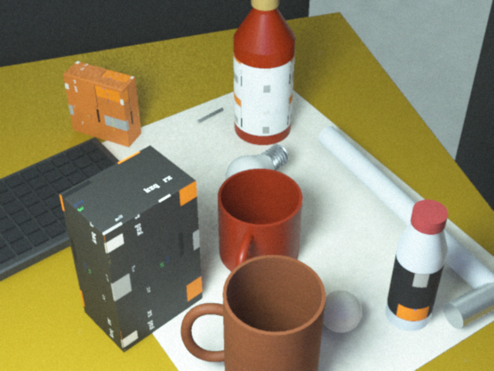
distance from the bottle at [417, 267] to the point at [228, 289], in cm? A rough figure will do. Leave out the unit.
17
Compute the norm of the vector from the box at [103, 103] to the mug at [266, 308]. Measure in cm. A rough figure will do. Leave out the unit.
34
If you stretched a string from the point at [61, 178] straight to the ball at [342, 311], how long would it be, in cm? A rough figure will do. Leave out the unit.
36
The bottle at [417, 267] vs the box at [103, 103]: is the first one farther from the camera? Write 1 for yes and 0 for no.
0
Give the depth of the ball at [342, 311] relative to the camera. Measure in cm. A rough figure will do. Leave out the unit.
73
